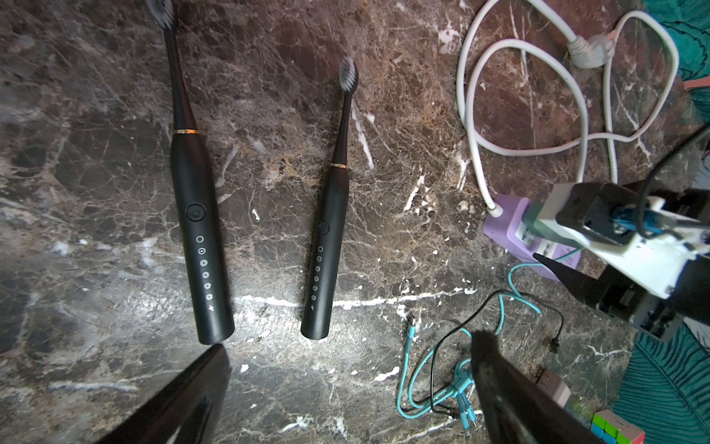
Question: Of the two, point (364, 30) and point (139, 163), which is closest to the camera?
Answer: point (139, 163)

Question: From where the camera stands, is point (283, 361) or point (627, 375) closer?
Answer: point (283, 361)

Question: What depth does the camera see point (272, 160) at? Roughly is fine.
Answer: 20 centimeters

Question: Estimate how far from the lens point (364, 387) is. Roughly is fine.
Answer: 26 centimeters

Question: Estimate the camera's range to point (149, 71). Roughly is fine.
Answer: 16 centimeters

